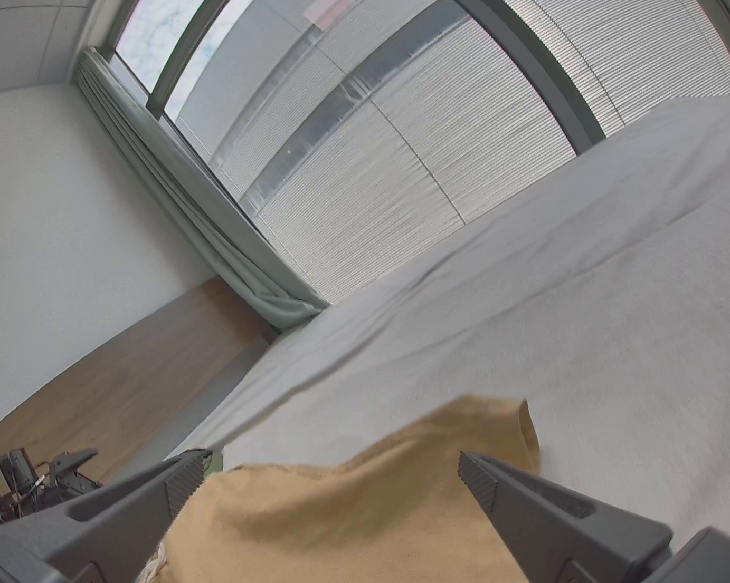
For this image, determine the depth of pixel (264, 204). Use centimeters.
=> 122.2
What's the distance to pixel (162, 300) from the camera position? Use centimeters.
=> 104.2
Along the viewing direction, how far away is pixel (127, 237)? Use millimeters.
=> 1034
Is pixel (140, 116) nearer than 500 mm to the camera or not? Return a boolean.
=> false
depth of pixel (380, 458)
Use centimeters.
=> 17.1
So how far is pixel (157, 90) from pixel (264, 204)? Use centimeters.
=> 105.0
